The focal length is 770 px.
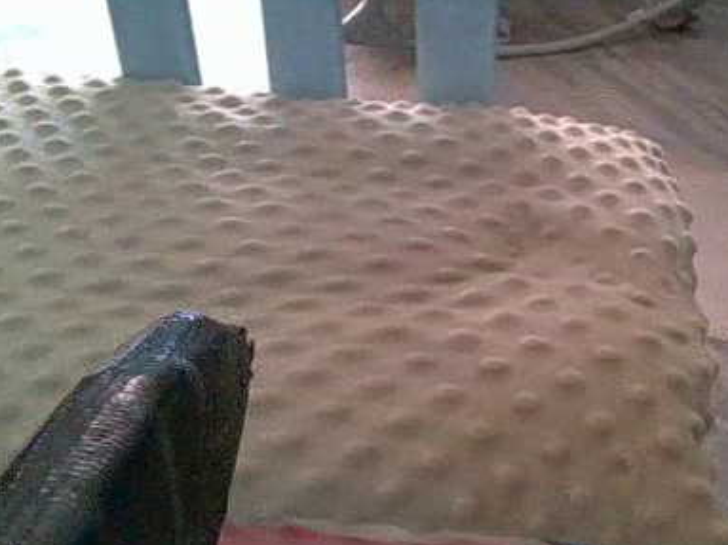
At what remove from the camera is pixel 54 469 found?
0.218 feet

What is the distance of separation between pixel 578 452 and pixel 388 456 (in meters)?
0.068

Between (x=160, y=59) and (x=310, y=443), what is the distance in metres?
0.301

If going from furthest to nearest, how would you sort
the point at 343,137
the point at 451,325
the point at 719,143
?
the point at 719,143
the point at 343,137
the point at 451,325

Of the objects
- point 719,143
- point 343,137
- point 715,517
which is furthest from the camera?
point 719,143

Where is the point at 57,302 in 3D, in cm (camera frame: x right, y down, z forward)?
(-12.5, 1.3, 33.6)

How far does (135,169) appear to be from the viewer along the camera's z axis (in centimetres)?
40.0

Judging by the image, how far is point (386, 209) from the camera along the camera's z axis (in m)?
0.362

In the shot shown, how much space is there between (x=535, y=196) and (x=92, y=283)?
20.3cm

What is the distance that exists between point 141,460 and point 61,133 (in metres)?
0.400

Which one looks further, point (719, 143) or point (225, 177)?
point (719, 143)

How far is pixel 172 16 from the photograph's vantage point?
0.477m

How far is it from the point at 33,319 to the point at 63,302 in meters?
0.013

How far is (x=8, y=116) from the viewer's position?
0.448 meters

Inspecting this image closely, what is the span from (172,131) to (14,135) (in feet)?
0.267

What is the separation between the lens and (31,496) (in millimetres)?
64

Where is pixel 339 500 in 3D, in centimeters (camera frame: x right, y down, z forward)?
(-0.8, 8.0, 27.4)

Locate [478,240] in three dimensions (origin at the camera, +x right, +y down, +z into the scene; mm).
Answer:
(52, -15, 347)

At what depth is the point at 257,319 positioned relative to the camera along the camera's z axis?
1.049 feet

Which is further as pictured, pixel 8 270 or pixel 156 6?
pixel 156 6

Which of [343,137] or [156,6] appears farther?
[156,6]

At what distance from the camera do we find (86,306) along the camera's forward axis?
33.4cm

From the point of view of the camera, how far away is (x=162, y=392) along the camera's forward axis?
0.250 feet
